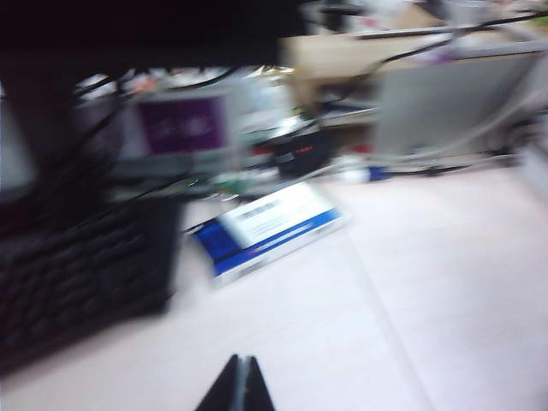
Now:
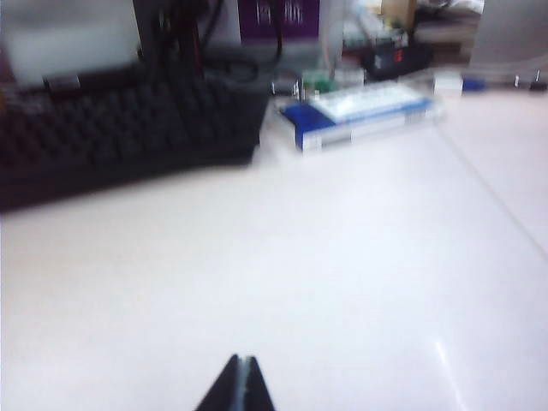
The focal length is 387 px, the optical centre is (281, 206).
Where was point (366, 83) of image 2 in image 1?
[279, 179]
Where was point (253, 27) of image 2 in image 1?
[161, 141]
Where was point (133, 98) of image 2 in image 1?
[38, 249]
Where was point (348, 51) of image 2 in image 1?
[260, 142]
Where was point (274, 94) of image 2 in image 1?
[190, 197]
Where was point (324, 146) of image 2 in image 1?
[240, 272]
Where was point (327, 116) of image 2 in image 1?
[241, 238]
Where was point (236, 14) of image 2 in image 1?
[142, 131]
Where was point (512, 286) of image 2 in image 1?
out of view
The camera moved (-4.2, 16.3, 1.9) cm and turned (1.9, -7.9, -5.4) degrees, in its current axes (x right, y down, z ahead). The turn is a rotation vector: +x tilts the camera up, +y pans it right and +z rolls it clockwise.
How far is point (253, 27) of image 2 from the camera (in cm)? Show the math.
Same point in image 1: (161, 141)
Lens distortion: small
With the camera's turn undone = (161, 141) rotated by (-1.9, 7.9, 5.4) degrees = (224, 148)
Disparity in y = 148 - 27 = 121 px
Pixels from centre = 148 - 206 = -58 px
Depth = (focal length × move down - pixels from centre × move ahead) / disparity = (387 × 16.3 - (-58) × 1.9) / 121 = (6308.1 - (-110.2)) / 121 = 6418.3 / 121 = 53.0 cm
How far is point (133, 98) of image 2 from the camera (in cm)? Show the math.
Same point in image 1: (38, 249)
Lens distortion: small
With the camera's turn undone = (38, 249) rotated by (-1.9, 7.9, 5.4) degrees = (103, 239)
Disparity in y = 239 - 98 = 141 px
Pixels from centre = 239 - 206 = 33 px
Depth = (focal length × move down - pixels from centre × move ahead) / disparity = (387 × 16.3 - 33 × 1.9) / 141 = (6308.1 - 62.7) / 141 = 6245.4 / 141 = 44.3 cm
